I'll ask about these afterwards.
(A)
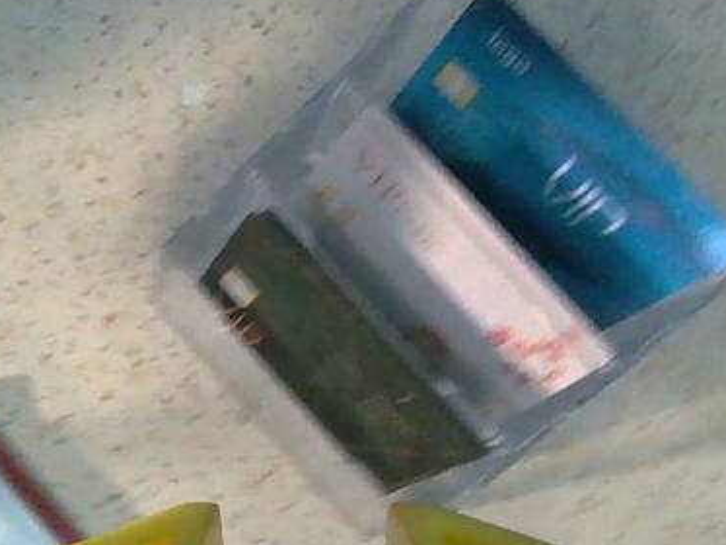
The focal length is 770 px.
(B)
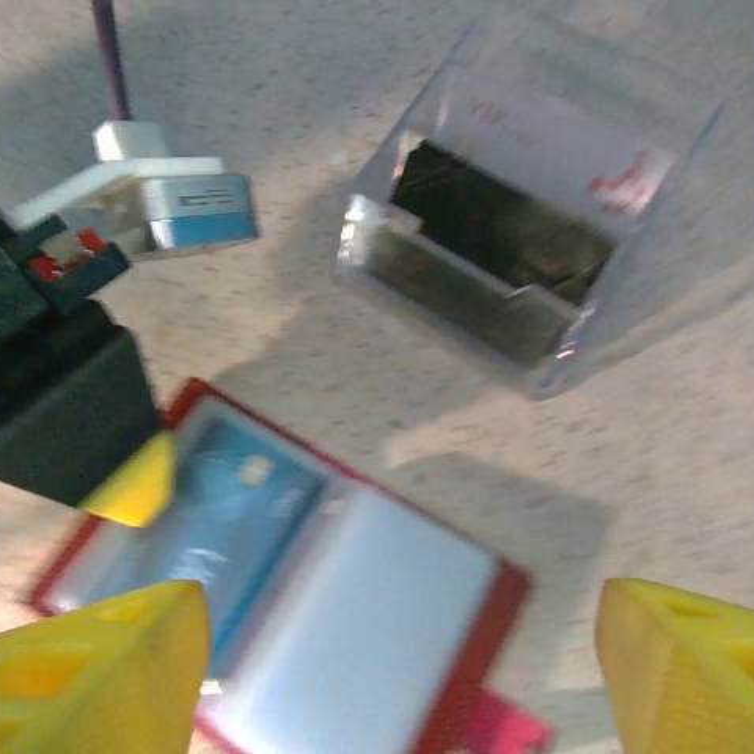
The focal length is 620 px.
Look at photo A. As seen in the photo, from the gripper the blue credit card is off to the right.
